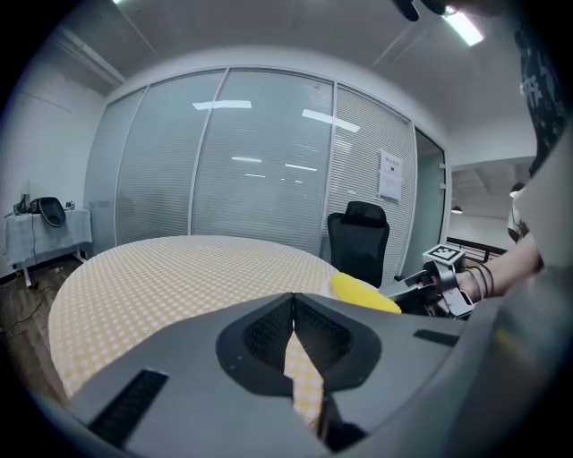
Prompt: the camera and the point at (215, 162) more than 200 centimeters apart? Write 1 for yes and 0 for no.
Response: 0

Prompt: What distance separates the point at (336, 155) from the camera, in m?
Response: 1.058

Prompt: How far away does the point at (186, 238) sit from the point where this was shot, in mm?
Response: 683

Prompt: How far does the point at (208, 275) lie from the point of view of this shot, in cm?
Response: 36.9

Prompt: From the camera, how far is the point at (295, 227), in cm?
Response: 109.2

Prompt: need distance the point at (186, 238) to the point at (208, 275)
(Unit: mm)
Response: 477

